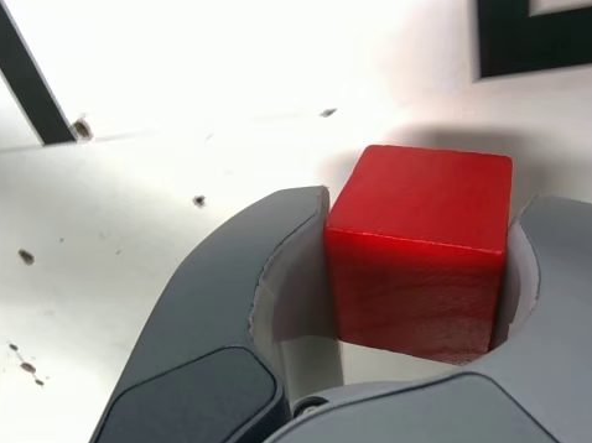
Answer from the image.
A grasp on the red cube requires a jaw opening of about 3.8 centimeters.
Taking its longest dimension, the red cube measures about 5.3 centimeters.
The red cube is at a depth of 10.7 centimeters.
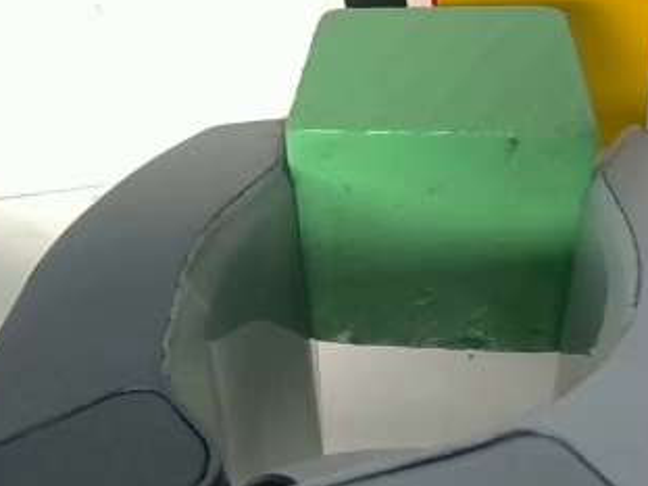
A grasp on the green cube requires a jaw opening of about 3.6 centimeters.
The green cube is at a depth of 9.9 centimeters.
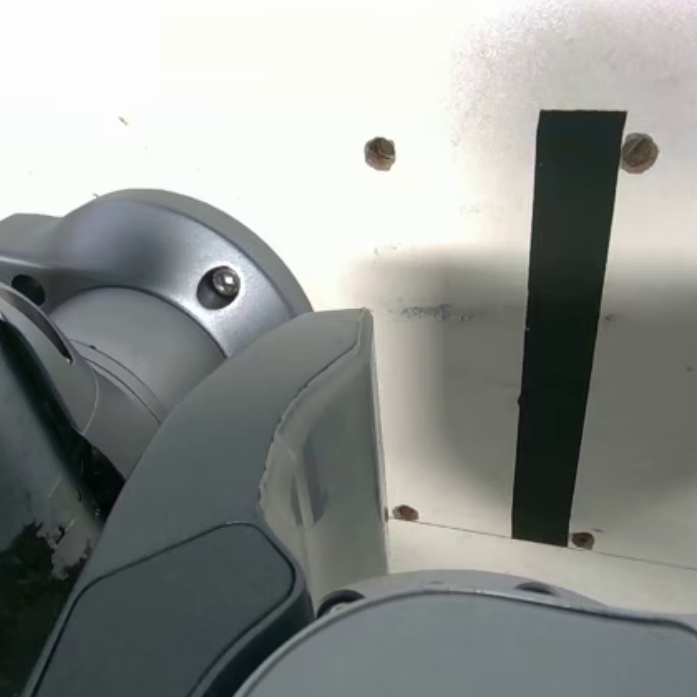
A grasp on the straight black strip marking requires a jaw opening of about 1.9 centimeters.
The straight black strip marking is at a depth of 15.8 centimeters.
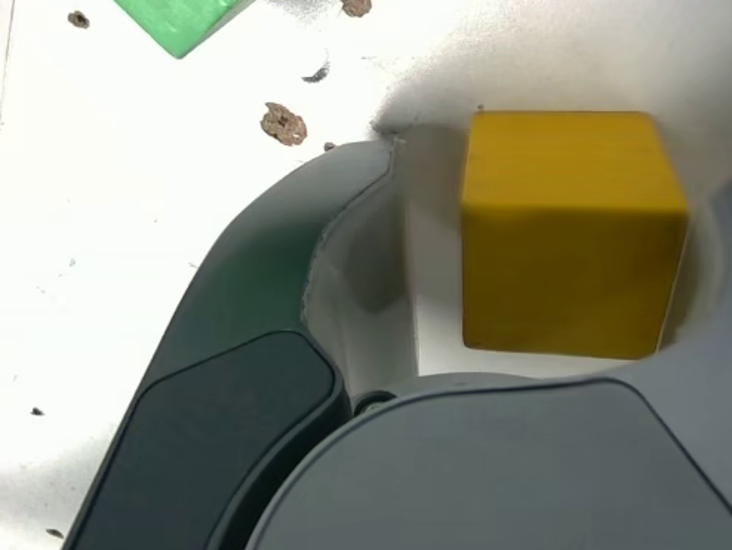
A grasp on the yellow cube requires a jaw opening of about 3.8 centimeters.
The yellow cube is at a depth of 10.0 centimeters.
